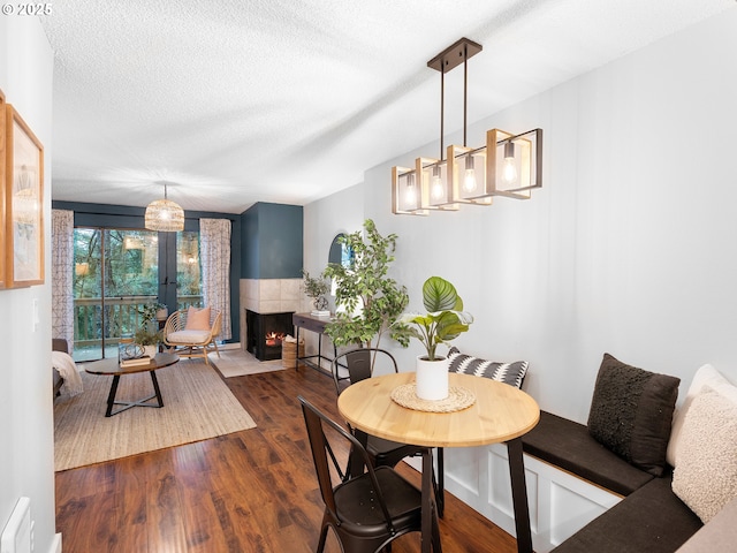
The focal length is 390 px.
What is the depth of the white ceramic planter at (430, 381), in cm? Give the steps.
Edges: (426, 356), (426, 400)
Actual span ≈ 19.8 cm
Apparent span = 400 − 356 = 44 px
Distance from the camera = focal length × actual span ÷ apparent span = 390 × 19.8 ÷ 44 = 175.5 cm
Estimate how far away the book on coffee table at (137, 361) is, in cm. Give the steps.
Edges: (119, 364), (151, 359)
Actual span ≈ 32.6 cm
Apparent span = √((151 − 119)² + (364 − 359)²) = 32 px
Distance from the camera = focal length × actual span ÷ apparent span = 390 × 32.6 ÷ 32 = 397.3 cm
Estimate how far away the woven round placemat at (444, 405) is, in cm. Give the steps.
Edges: (390, 395), (474, 402)
Actual span ≈ 37.9 cm
Apparent span = √((474 − 390)² + (402 − 395)²) = 84 px
Distance from the camera = focal length × actual span ÷ apparent span = 390 × 37.9 ÷ 84 = 176.0 cm
